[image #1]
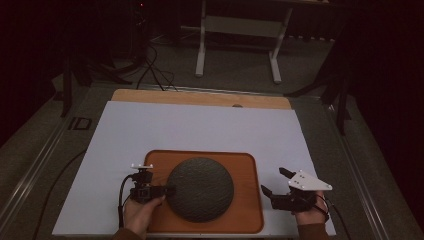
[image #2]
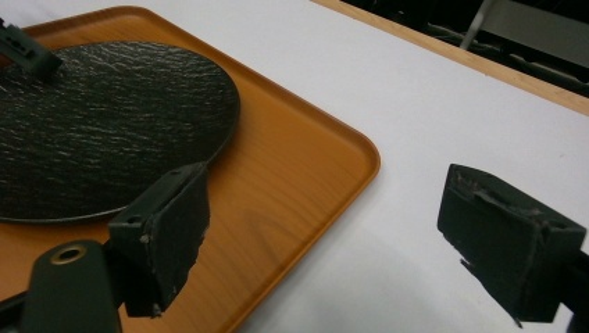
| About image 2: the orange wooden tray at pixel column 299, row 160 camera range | 0.247 meters |
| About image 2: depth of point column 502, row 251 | 0.071 meters |
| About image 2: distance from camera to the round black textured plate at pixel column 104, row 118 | 0.249 meters |
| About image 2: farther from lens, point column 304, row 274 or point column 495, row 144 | point column 495, row 144 |
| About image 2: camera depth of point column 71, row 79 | 0.275 meters |
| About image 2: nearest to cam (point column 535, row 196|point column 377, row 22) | point column 535, row 196 |
